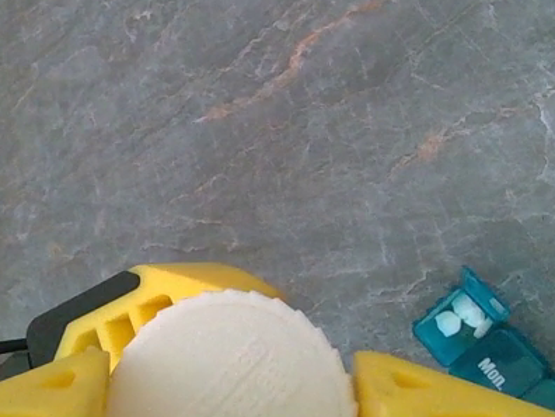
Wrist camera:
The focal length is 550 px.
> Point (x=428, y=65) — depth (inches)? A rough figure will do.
Approx. 13in
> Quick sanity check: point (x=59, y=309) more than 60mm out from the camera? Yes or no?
Yes
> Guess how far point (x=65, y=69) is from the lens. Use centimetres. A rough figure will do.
Approx. 53cm
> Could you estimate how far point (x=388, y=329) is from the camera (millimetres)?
Approx. 339mm
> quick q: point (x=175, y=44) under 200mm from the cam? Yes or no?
No
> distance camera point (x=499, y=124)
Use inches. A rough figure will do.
Approx. 12in
